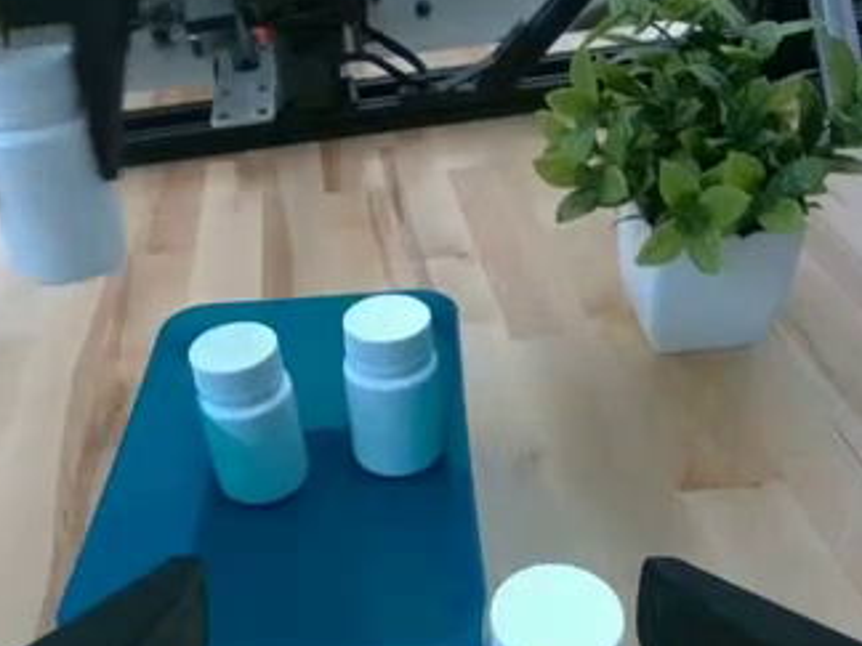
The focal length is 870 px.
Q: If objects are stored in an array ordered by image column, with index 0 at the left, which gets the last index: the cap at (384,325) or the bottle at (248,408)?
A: the cap
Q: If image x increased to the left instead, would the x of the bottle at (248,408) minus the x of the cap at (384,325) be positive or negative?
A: positive
